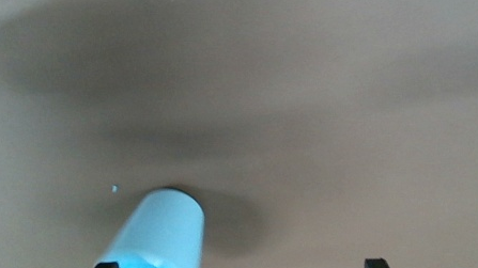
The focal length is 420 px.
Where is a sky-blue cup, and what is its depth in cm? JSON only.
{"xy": [156, 249], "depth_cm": 28.3}
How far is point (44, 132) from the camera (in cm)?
36.0
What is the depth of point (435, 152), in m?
0.334
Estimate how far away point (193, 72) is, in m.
0.325
